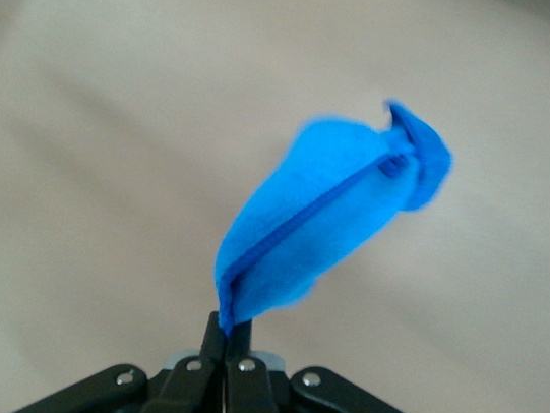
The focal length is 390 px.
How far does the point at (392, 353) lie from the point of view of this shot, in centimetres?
About 52.7 centimetres from the camera.
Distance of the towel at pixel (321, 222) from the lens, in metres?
Maybe 0.145 metres.
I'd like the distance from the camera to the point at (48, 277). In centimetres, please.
Somewhere near 64.0 centimetres.
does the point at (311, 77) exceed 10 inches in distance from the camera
Yes.
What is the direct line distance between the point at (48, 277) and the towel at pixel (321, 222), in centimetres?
About 64.3 centimetres, straight-line.
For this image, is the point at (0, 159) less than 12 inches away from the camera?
No.
